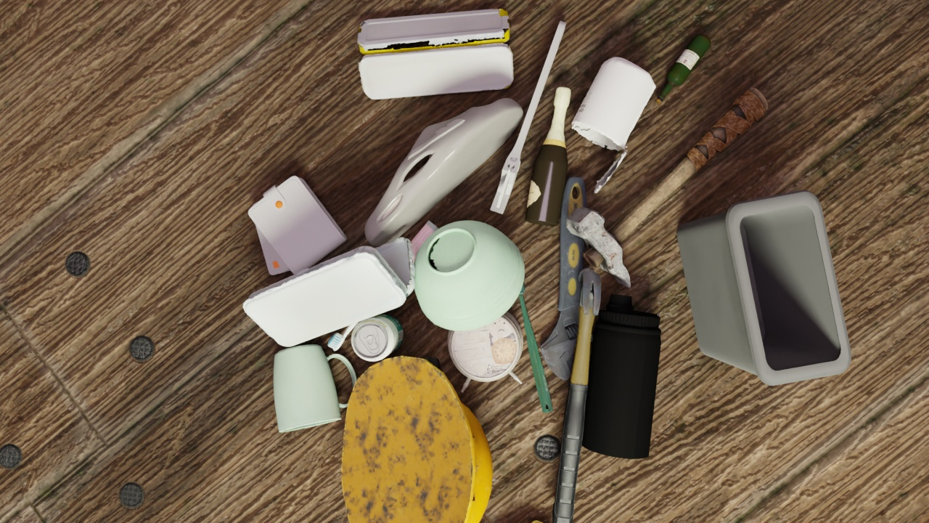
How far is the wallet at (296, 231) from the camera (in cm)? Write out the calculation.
Opposite edges: (263, 193), (316, 263)
True span across the line of sight ≈ 12.1 cm
Span in pixels = sqrt((316 - 263)^2 + (263 - 193)^2) = 88 px
Focal length ≈ 670 px
Depth = focal length * true span / span in pixels = 670 * 12.1 / 88 = 92.1 cm
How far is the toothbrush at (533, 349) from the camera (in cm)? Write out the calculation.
Opposite edges: (519, 293), (548, 412)
True span across the line of sight ≈ 16.6 cm
Span in pixels = sqrt((548 - 519)^2 + (412 - 293)^2) = 122 px
Depth = focal length * true span / span in pixels = 670 * 16.6 / 122 = 91.2 cm
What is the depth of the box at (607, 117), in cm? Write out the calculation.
Opposite edges: (651, 76), (594, 192)
True span across the line of sight ≈ 16.8 cm
Span in pixels = sqrt((651 - 594)^2 + (192 - 76)^2) = 129 px
Depth = focal length * true span / span in pixels = 670 * 16.8 / 129 = 87.3 cm
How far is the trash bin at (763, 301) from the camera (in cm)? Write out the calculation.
Opposite edges: (747, 201), (784, 384)
True span across the line of sight ≈ 22.1 cm
Span in pixels = sqrt((784 - 747)^2 + (384 - 201)^2) = 187 px
Depth = focal length * true span / span in pixels = 670 * 22.1 / 187 = 79.2 cm
